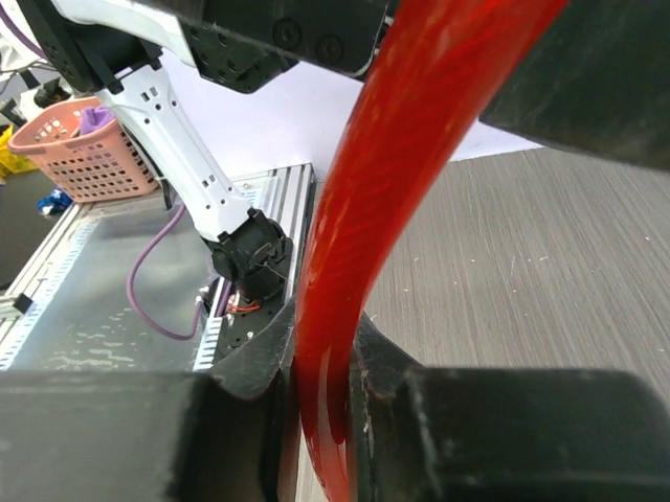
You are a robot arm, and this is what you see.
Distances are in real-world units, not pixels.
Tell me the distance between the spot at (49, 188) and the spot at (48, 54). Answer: Approximately 868 mm
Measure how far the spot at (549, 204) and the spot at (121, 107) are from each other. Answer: Approximately 566 mm
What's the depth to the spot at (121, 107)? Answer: Approximately 394 mm
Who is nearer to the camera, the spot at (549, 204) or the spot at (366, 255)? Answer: The spot at (366, 255)
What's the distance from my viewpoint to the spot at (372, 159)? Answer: Approximately 57 mm
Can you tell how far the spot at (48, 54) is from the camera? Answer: Approximately 368 mm
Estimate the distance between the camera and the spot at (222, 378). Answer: Approximately 74 mm
